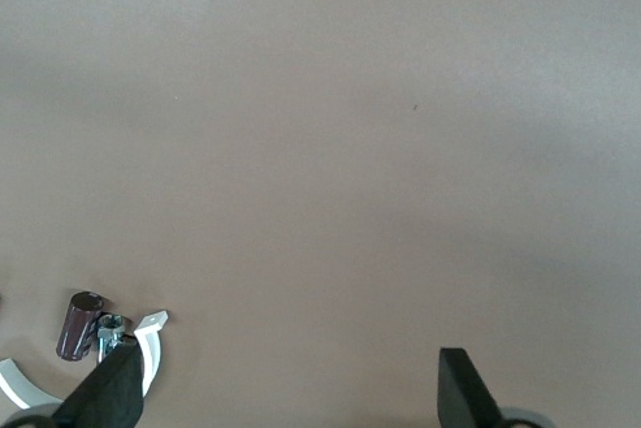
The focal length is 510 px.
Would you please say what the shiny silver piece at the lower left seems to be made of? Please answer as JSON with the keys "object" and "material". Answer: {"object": "shiny silver piece", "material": "metal"}
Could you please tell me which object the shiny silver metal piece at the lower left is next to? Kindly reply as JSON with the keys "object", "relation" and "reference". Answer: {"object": "shiny silver metal piece", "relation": "next to", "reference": "dark brown cylinder"}
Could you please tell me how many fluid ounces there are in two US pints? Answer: Two US pints equal 32 US fluid ounces.
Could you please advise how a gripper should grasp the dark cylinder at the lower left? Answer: Grip gently across its curved sides.
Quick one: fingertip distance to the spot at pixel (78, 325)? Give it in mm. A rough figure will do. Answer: Estimated at 381 millimeters.
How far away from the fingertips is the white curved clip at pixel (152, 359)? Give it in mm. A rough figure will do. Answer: I estimate 376 millimeters.
